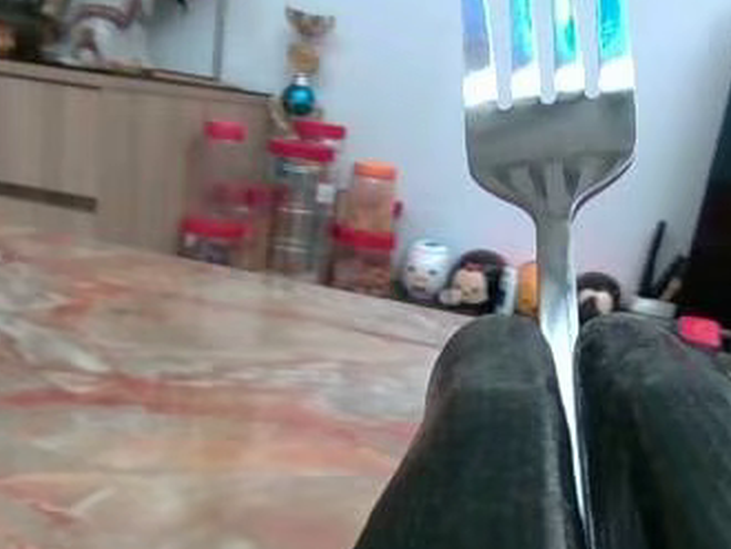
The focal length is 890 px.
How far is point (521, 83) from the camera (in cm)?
11.3
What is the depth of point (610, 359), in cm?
8.4
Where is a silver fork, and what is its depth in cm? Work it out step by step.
Pixel: (546, 156)
Edges: (470, 170), (625, 166)
Apparent span = √((625 - 470)² + (170 - 166)²) = 155 px
Actual span ≈ 1.9 cm
Depth = focal length · actual span / apparent span = 890 · 1.9 / 155 = 10.9 cm
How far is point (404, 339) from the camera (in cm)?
73.9
